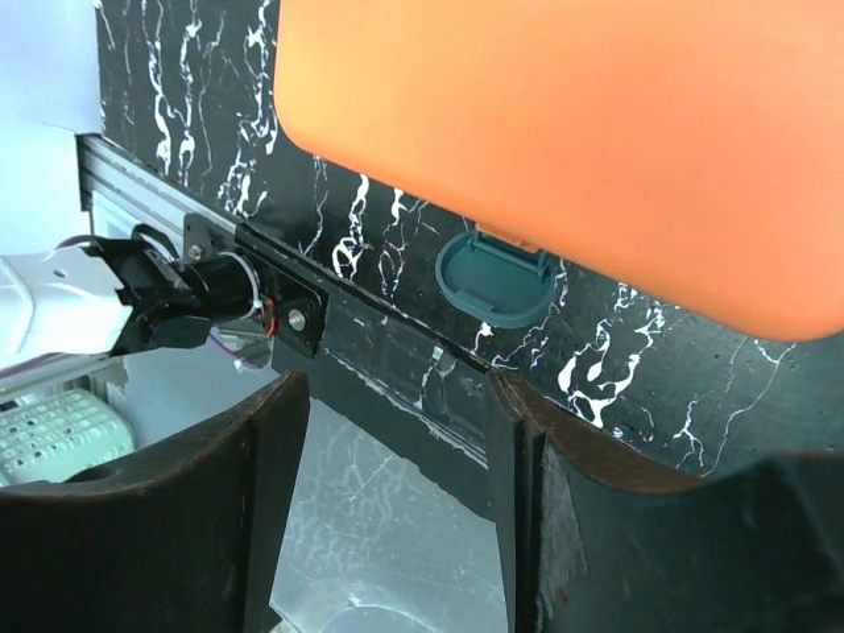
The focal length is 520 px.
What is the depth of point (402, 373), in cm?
42.6
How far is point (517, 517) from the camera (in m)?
0.10
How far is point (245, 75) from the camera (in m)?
0.43
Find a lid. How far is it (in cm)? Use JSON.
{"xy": [554, 132], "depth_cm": 14.7}
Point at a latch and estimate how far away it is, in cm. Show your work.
Location: (495, 274)
Edge pixels: (435, 262), (550, 300)
Apparent span = √((550 − 435)² + (300 − 262)²) = 121 px
Physical span ≈ 4.8 cm
Distance = focal length × physical span ÷ apparent span = 520 × 4.8 ÷ 121 = 20.6 cm
